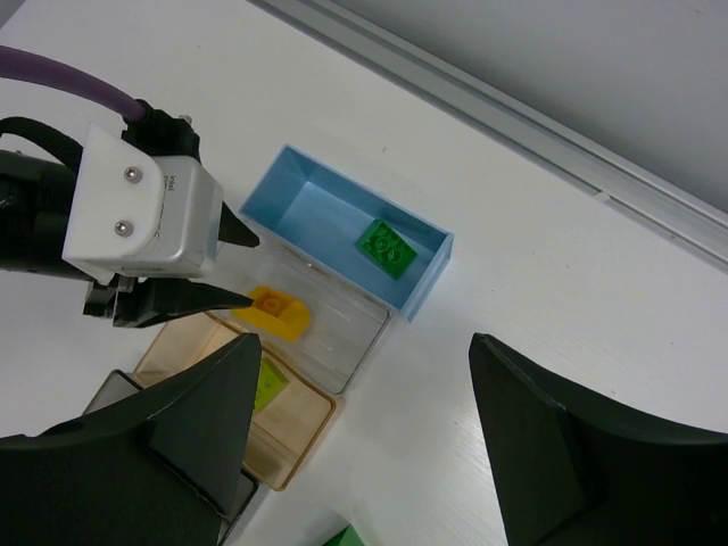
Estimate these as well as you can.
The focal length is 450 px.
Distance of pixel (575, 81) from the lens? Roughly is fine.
About 40 cm from the camera.
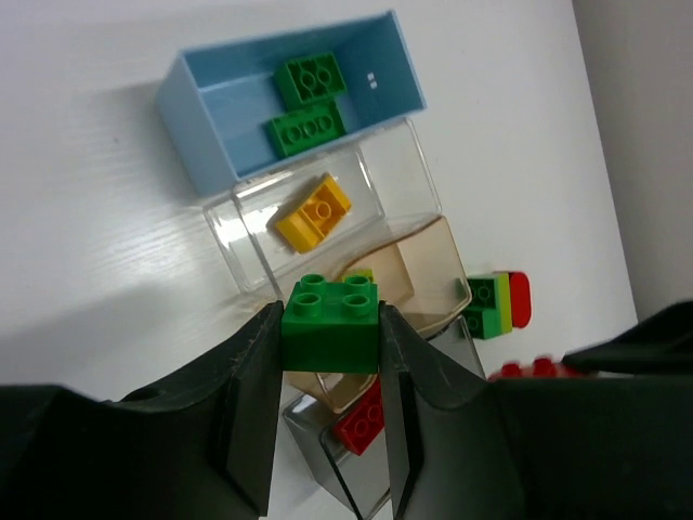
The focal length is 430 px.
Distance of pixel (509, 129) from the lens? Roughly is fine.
About 51 cm from the camera.
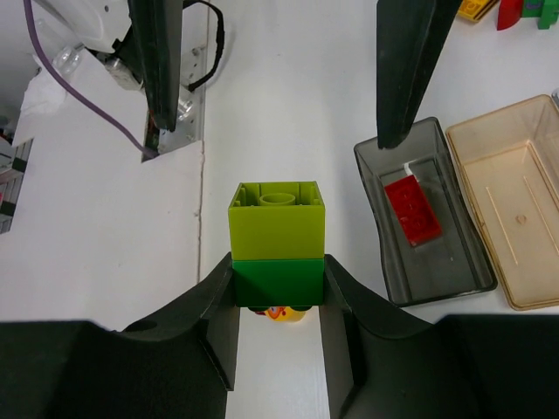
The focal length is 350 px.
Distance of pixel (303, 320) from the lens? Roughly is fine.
About 37 cm from the camera.
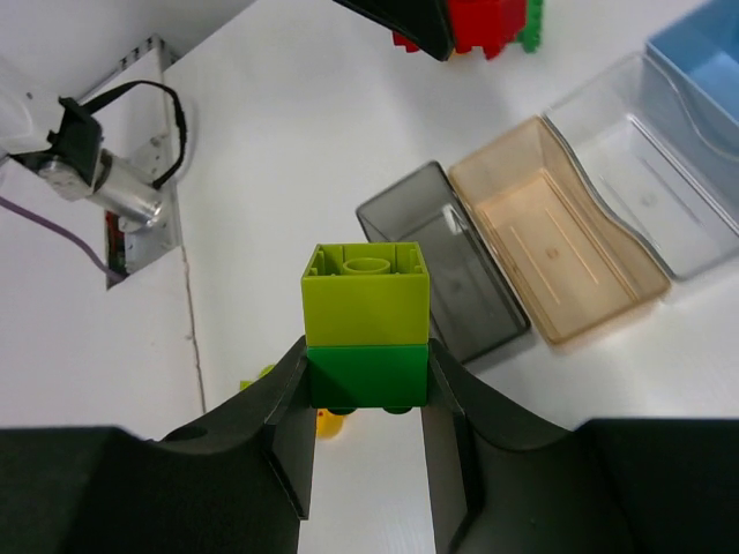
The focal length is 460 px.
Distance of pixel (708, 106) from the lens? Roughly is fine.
About 29 cm from the camera.
